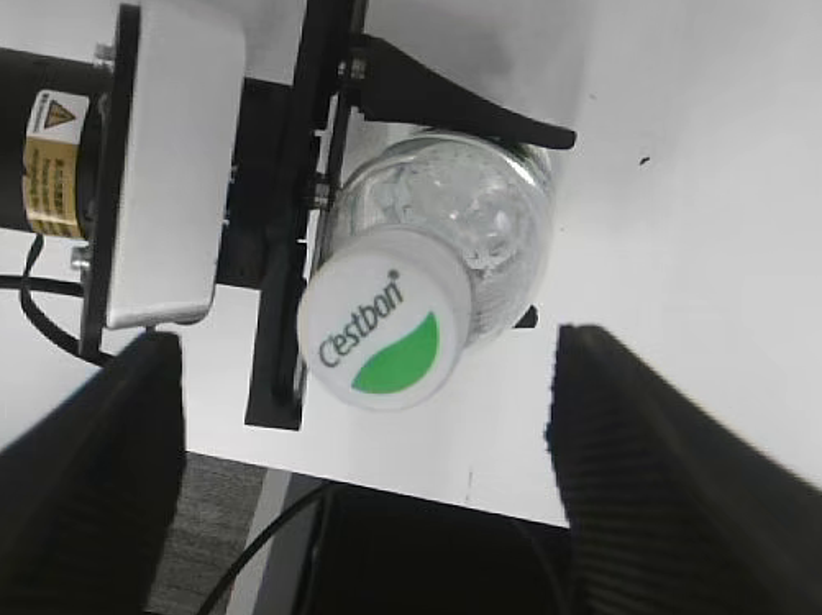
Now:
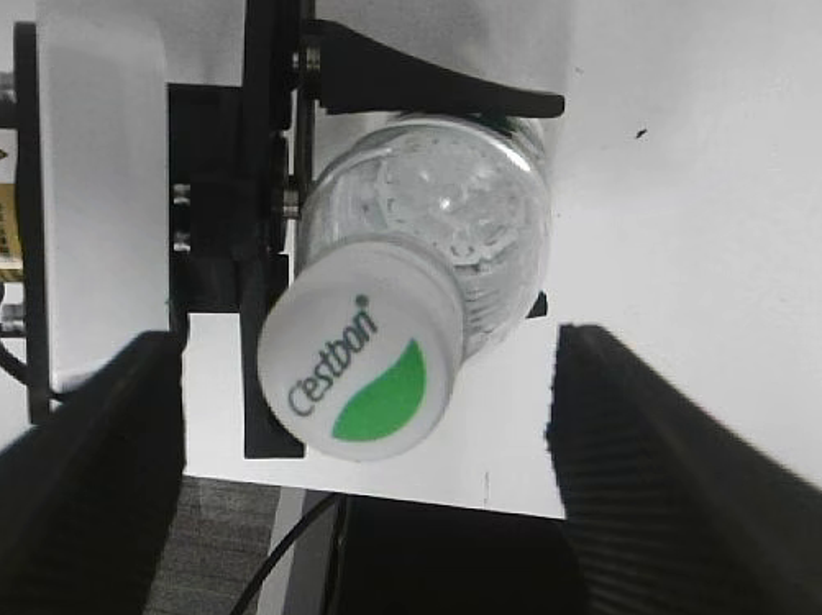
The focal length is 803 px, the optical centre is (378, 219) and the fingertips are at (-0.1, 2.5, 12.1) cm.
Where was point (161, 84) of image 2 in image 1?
[240, 75]
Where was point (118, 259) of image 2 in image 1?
[181, 222]
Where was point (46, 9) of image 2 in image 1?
out of view
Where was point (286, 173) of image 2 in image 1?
[316, 169]
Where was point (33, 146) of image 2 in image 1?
[124, 115]
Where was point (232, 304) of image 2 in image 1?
[256, 281]
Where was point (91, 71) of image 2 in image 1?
[182, 55]
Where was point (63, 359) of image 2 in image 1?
[121, 300]
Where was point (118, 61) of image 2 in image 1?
[206, 50]
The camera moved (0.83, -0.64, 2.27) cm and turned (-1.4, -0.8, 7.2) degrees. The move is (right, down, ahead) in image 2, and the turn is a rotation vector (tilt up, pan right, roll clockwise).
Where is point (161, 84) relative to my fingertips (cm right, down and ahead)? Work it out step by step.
Match in image 1: (240, 75)
Lens distortion: small
Without the rotation = (240, 75) rotated by (1.4, 0.8, -7.2) degrees = (233, 73)
Shift in x = 233 - 161 = 72 px
Pixels from centre = 233 - 378 = -145 px
Depth = (focal length · move right - pixels from centre · move ahead) / shift = (803 · 0.83 - (-145) · 2.27) / 72 = (666.49 - (-329.15)) / 72 = 995.64 / 72 = 13.8 cm
Right of the camera = (x - centre x) · depth / focal length = (161 - 378) · 13.8 / 803 = -3.7 cm
Down from the camera = (y - centre y) · depth / focal length = (84 - 219) · 13.8 / 803 = -2.3 cm
From the fingertips = (right, down, depth) - fingertips = (-3.7, -2.3, 13.8) - (-0.1, 2.5, 12.1) = (-3.6, -4.8, 1.7) cm
Would the fingertips close on that exact spot? no
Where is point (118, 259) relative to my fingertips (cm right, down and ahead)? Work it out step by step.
Match in image 1: (181, 222)
Lens distortion: small
Without the rotation = (181, 222) rotated by (1.4, 0.8, -7.2) degrees = (194, 226)
Shift in x = 194 - 118 = 76 px
Pixels from centre = 194 - 378 = -184 px
Depth = (focal length · move right - pixels from centre · move ahead) / shift = (803 · 0.83 - (-184) · 2.27) / 76 = (666.49 - (-417.68)) / 76 = 1084.17 / 76 = 14.3 cm
Right of the camera = (x - centre x) · depth / focal length = (118 - 378) · 14.3 / 803 = -4.6 cm
Down from the camera = (y - centre y) · depth / focal length = (259 - 219) · 14.3 / 803 = 0.7 cm
From the fingertips = (right, down, depth) - fingertips = (-4.6, 0.7, 14.3) - (-0.1, 2.5, 12.1) = (-4.5, -1.8, 2.2) cm
Would the fingertips close on that exact spot? no
